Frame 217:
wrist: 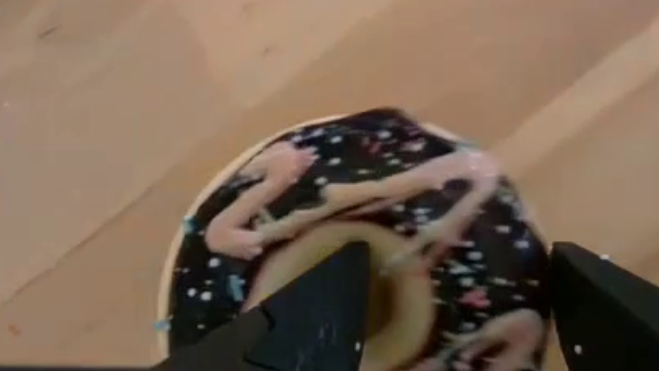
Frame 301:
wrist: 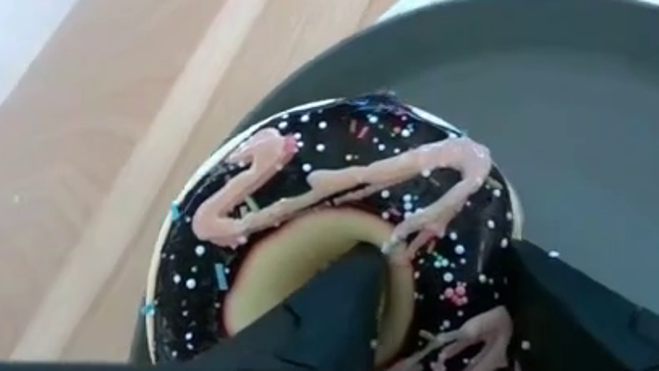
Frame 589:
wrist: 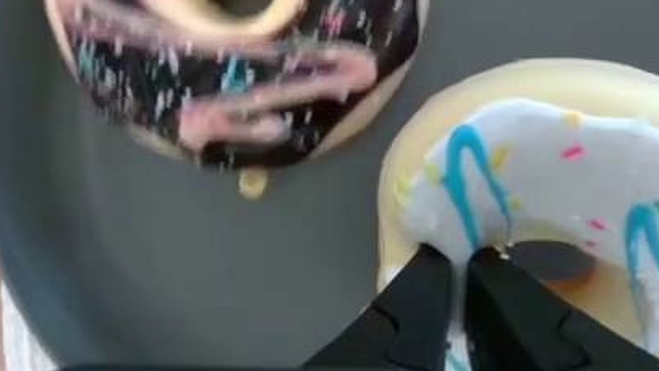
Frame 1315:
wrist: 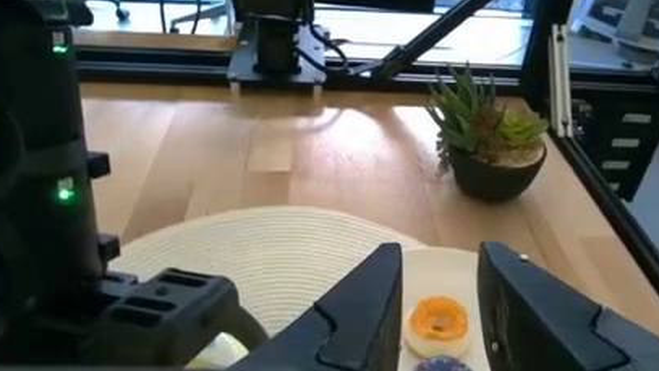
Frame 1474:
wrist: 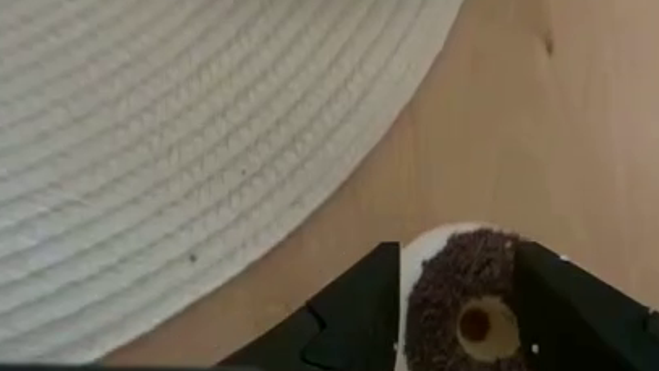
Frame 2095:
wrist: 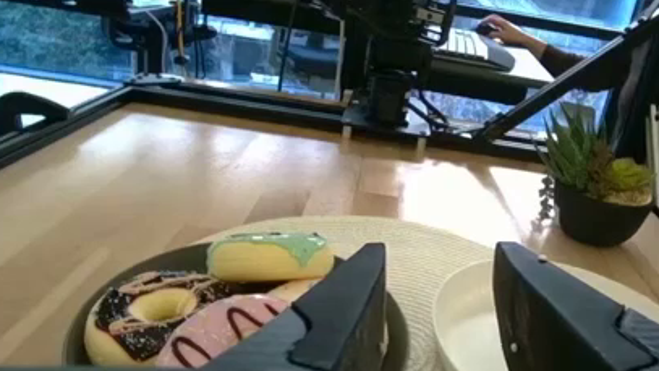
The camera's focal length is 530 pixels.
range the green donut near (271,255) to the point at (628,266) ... 368 millimeters.
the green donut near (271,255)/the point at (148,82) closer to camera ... The green donut near (271,255).
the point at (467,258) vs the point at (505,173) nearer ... The point at (467,258).
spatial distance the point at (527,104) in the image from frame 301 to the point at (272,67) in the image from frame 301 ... 80 millimeters.
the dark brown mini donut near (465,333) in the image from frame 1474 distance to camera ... 101 millimeters.
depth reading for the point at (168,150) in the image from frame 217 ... 146 millimeters.
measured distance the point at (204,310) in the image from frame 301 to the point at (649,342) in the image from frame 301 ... 81 millimeters.
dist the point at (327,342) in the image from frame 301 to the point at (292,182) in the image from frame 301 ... 47 millimeters.
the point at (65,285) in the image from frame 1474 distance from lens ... 130 millimeters.
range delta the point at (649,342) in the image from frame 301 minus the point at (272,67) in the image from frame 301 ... -110 millimeters.
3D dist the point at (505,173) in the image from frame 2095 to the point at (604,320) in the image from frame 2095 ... 654 millimeters.
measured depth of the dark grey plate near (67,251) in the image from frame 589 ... 139 millimeters.
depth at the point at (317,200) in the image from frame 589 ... 141 millimeters.
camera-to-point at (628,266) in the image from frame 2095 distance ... 488 millimeters.
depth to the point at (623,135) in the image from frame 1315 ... 770 millimeters.
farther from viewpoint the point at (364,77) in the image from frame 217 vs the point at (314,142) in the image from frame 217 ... The point at (364,77) in the image from frame 217.
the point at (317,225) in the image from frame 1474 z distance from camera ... 146 millimeters.
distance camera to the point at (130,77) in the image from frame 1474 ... 141 millimeters.
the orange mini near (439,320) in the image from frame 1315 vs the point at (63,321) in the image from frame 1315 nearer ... The point at (63,321) in the image from frame 1315.
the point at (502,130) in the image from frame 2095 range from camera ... 750 millimeters.
